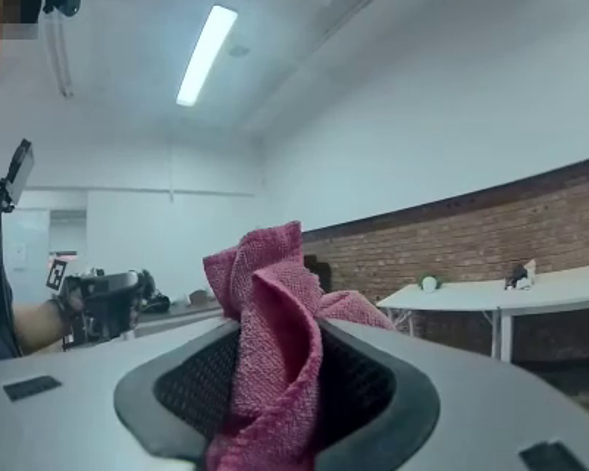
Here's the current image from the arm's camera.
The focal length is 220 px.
what is distance of point column 297, row 198 to the camera
Use centimeters. Tell me briefly.
Answer: That's 302 cm.
Give me the depth of point column 362, row 75. Use centimeters. Tell me briefly.
Answer: It's about 202 cm away.
What's the depth to the pot located at column 429, row 283? Use centimeters. Tell me briefly.
Answer: Maybe 163 cm.
What is the direct line distance between the cloth located at column 272, row 363 and point column 297, row 198? Use centimeters. Tell me briefly.
Answer: Somewhere around 300 cm.
Camera-wise, point column 453, row 210 or the cloth located at column 272, row 363, which is closer? Tell me briefly.
Answer: The cloth located at column 272, row 363 is closer.
What's the as-the-crow-flies distance from the pot located at column 429, row 283 to point column 306, row 349? Use centimeters. Tell me briefly.
Answer: Roughly 192 cm in a straight line.
